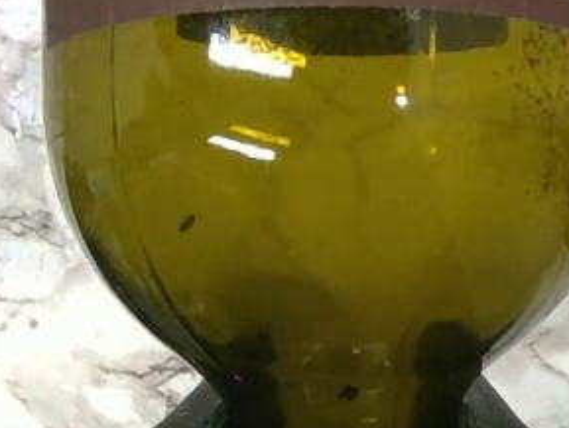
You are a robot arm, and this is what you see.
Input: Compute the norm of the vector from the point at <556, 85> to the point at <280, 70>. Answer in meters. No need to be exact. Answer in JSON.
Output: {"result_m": 0.03}
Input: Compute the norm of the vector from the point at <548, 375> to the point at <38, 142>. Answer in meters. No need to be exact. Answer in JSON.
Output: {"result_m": 0.23}
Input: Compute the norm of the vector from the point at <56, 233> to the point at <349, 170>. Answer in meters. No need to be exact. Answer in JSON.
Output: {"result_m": 0.30}
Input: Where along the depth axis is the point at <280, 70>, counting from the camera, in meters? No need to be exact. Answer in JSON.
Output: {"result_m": 0.08}
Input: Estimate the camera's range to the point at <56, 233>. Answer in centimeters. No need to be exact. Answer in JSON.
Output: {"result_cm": 37}
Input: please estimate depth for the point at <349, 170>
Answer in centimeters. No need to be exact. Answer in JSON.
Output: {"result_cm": 8}
